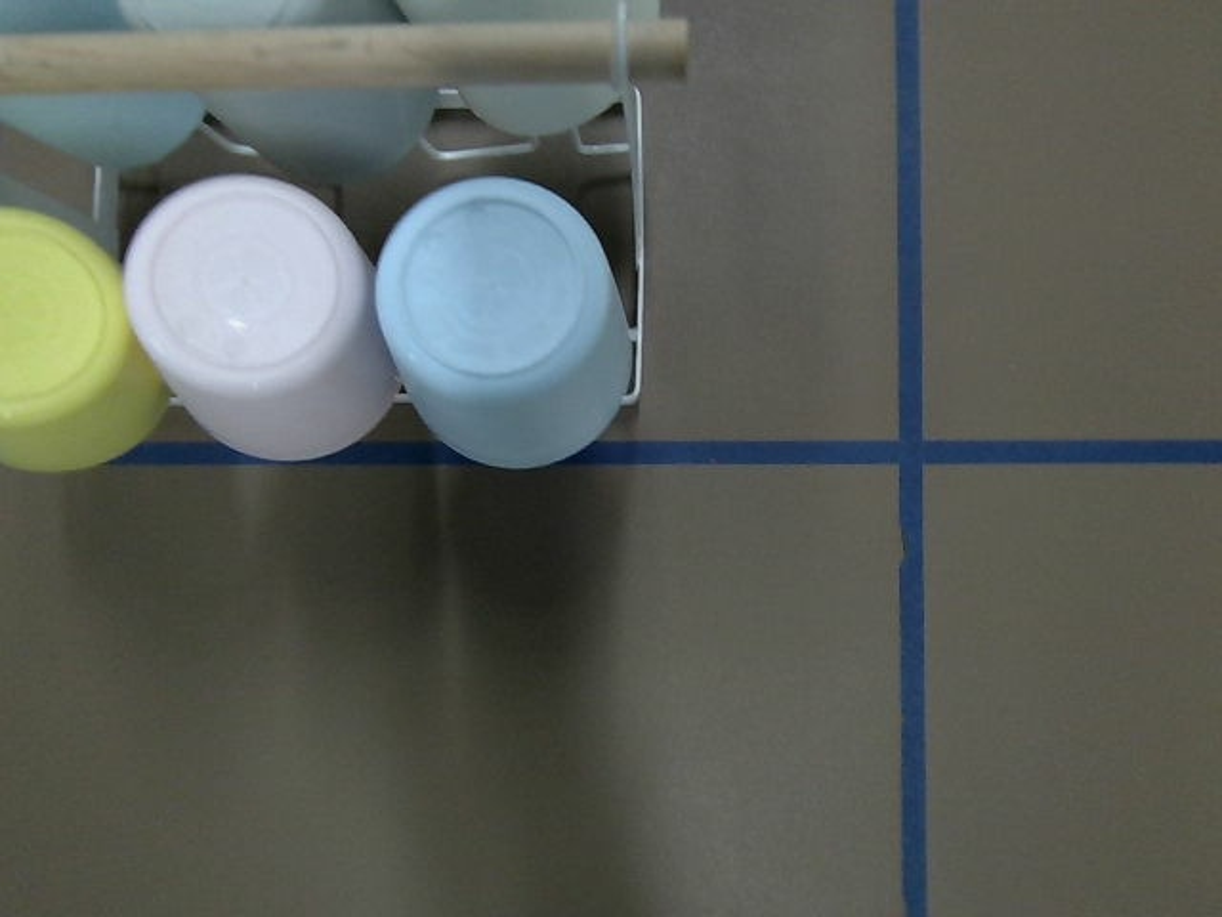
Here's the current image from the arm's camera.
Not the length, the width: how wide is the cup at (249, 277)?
0.056 meters

